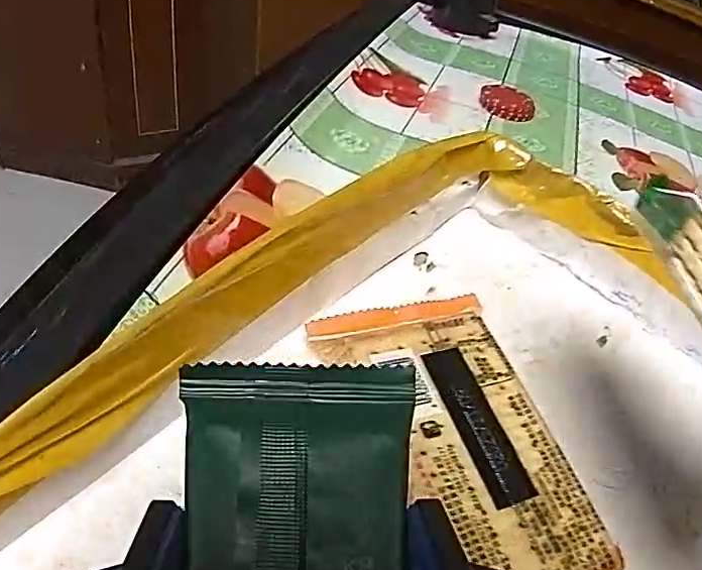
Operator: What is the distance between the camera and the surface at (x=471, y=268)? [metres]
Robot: 0.271 metres
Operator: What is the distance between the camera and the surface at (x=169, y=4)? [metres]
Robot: 1.277 metres
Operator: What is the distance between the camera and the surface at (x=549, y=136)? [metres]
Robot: 0.396 metres
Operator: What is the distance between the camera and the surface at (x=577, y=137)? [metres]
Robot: 0.404 metres
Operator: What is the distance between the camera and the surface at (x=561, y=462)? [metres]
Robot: 0.182 metres
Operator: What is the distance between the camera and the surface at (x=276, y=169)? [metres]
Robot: 0.296 metres
